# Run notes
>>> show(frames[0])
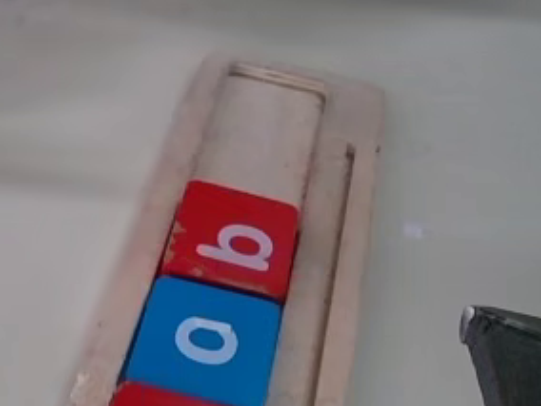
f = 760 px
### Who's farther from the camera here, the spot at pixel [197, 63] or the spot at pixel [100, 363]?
the spot at pixel [197, 63]

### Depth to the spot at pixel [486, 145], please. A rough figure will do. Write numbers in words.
twenty-five centimetres

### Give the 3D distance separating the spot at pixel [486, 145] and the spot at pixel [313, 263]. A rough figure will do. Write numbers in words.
eight centimetres

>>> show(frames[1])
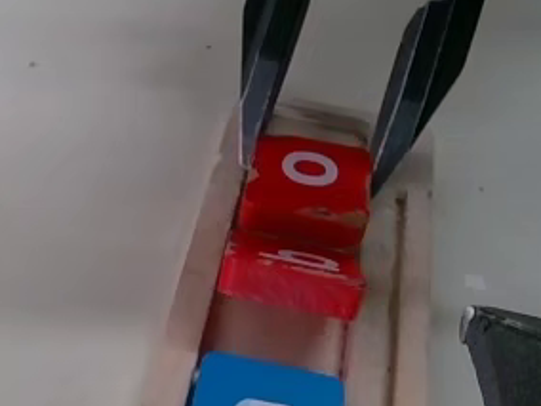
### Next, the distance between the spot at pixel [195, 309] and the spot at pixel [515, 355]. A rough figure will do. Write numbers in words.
nine centimetres

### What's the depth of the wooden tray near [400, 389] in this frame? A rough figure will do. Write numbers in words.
sixteen centimetres

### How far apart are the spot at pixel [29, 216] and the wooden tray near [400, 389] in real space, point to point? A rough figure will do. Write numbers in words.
ten centimetres

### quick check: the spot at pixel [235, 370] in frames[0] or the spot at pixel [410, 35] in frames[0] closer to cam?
the spot at pixel [235, 370] in frames[0]

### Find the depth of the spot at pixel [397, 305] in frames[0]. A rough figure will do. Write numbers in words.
nineteen centimetres

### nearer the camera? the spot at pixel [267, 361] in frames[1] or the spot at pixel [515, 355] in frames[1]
the spot at pixel [515, 355] in frames[1]

